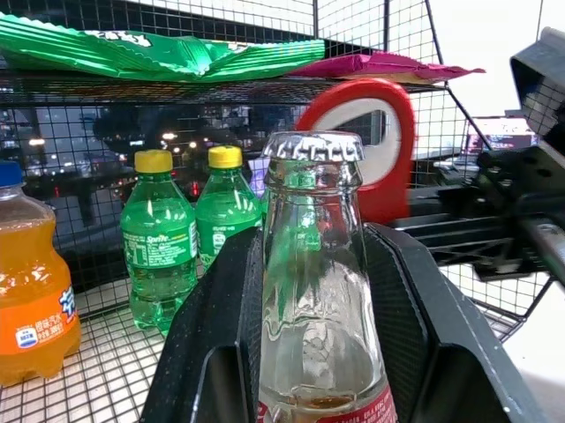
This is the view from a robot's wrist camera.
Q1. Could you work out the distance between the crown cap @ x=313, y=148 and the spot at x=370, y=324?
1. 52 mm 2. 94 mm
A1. 1. 52 mm

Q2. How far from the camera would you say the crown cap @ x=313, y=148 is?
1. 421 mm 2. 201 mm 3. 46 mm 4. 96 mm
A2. 4. 96 mm

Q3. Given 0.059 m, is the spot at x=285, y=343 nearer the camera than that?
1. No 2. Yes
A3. 1. No

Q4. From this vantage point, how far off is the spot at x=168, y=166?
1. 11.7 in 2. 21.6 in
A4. 1. 11.7 in

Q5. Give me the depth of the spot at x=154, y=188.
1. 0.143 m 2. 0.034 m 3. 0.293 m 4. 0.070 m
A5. 3. 0.293 m

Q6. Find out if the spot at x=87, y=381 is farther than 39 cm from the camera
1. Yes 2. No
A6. 2. No

